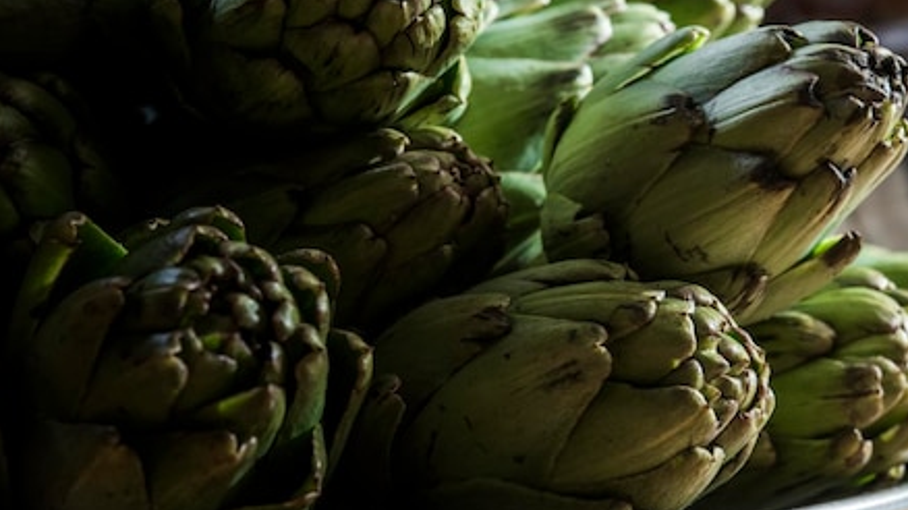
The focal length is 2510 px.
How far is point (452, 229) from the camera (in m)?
0.613
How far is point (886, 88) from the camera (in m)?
0.611
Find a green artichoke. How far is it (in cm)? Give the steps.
Position in the image: (554, 407)
Endpoints: (347, 448), (765, 370)
Span in pixels = √((765 - 347)² + (448 - 370)²) = 425 px
Physical span ≈ 10.0 cm
Depth = focal length × physical span / span in pixels = 2510 × 10.0 / 425 = 59.1 cm
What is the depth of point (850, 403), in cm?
64.2
